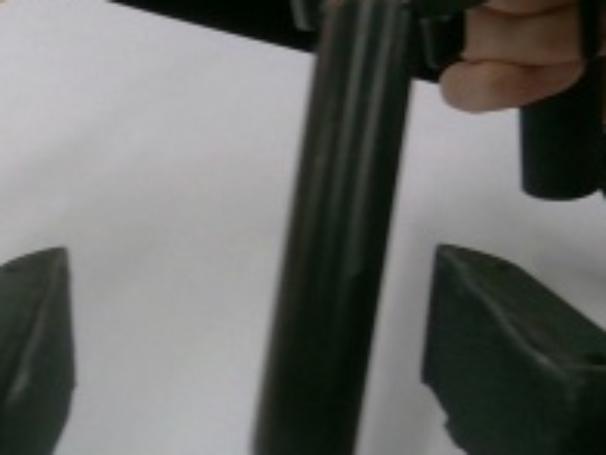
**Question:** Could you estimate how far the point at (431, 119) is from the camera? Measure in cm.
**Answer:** 48.0

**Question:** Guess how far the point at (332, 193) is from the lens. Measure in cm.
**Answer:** 10.5

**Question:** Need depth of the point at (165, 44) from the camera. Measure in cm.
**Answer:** 51.4

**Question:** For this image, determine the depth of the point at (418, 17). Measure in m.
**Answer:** 0.112

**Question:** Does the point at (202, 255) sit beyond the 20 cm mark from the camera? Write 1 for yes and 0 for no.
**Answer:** 1

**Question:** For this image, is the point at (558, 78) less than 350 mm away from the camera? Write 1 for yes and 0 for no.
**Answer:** 1

